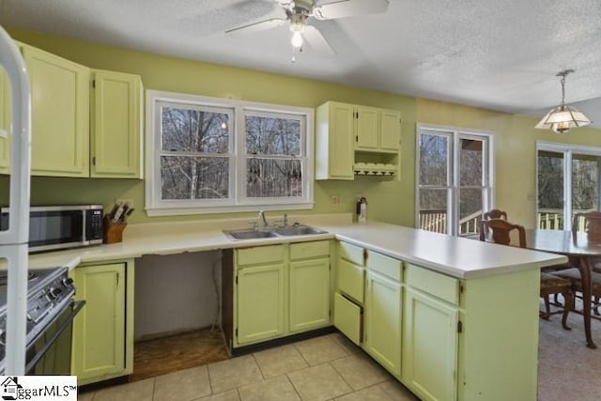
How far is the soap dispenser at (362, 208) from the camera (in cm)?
329.7
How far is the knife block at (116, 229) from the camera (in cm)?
214.8
